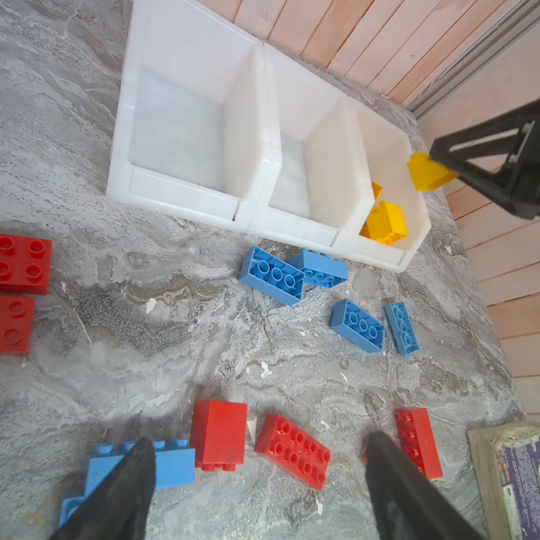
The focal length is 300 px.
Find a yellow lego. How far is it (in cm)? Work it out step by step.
Position in the image: (426, 172)
Opposite edges: (408, 162), (442, 186)
Apparent size = sqrt((442 - 408)**2 + (186 - 162)**2) = 42 px
Physical size ~ 4.1 cm
Depth = focal length * physical size / apparent size = 300 * 4.1 / 42 = 29.3 cm
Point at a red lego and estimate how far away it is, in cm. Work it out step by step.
Position in the image: (218, 432)
Opposite edges: (191, 434), (245, 439)
Apparent size = sqrt((245 - 191)**2 + (439 - 434)**2) = 54 px
Physical size ~ 4.1 cm
Depth = focal length * physical size / apparent size = 300 * 4.1 / 54 = 22.8 cm
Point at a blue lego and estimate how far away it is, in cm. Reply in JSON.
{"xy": [172, 460], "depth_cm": 19.6}
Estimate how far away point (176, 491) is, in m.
0.221
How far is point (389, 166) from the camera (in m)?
0.440
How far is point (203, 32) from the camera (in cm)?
29.0
